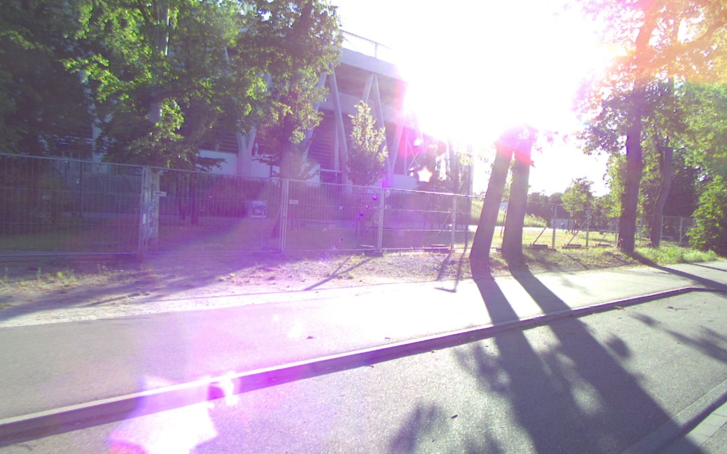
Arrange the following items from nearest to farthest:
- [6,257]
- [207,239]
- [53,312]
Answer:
[53,312] → [6,257] → [207,239]

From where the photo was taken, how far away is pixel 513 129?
1310 centimetres

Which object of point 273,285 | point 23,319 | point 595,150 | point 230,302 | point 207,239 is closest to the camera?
point 23,319

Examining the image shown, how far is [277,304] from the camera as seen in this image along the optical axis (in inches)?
275

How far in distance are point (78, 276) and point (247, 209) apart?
130 ft

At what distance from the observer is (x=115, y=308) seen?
6108mm

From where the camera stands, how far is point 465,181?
39.2 m

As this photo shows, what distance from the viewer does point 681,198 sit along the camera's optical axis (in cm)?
5463

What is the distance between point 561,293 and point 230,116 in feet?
35.2

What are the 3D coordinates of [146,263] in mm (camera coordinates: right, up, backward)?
(-4431, -711, -10210)

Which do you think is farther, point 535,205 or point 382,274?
point 535,205

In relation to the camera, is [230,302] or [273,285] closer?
[230,302]

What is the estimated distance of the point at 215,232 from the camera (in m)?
19.5

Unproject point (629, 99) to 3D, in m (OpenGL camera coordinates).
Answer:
(9.77, 4.51, -19.14)

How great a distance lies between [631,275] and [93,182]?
142 ft

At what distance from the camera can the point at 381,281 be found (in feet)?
32.0

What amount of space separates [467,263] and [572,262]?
14.7ft

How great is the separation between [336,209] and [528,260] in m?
41.3

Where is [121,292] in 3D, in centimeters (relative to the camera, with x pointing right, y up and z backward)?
(-347, -90, -714)

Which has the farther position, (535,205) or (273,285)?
(535,205)

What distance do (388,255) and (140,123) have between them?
7915mm

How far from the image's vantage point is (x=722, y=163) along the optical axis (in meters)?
28.7

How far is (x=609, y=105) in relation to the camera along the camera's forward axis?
2218 centimetres
